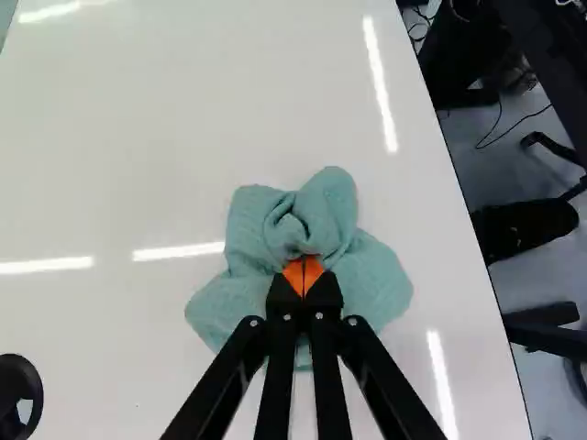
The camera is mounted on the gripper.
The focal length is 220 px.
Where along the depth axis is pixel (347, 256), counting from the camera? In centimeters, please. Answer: 18.9 centimeters.
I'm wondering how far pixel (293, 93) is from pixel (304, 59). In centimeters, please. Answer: 5.5 centimeters.
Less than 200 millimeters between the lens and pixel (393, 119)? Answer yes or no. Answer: No.
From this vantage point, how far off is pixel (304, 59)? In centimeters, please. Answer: 28.1 centimeters.
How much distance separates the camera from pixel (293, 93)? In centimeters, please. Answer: 27.0 centimeters.
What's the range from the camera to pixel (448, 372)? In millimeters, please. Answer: 201 millimeters.
